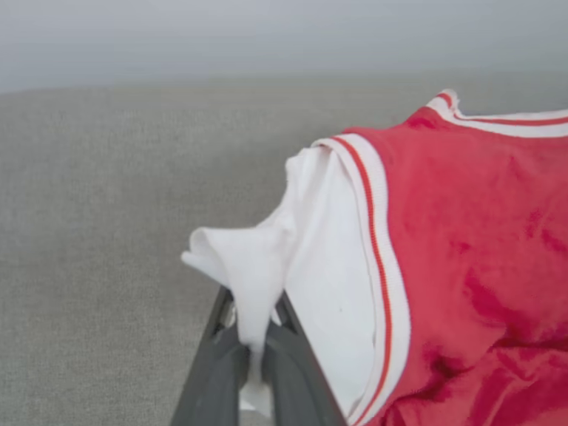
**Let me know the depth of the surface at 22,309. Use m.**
0.247 meters

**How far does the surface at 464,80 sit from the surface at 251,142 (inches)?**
9.3 inches

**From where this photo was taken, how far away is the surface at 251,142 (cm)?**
32.2 centimeters

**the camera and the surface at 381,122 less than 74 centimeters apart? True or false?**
true

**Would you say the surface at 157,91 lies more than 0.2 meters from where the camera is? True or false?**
true

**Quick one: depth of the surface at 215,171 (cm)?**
30.7 centimeters

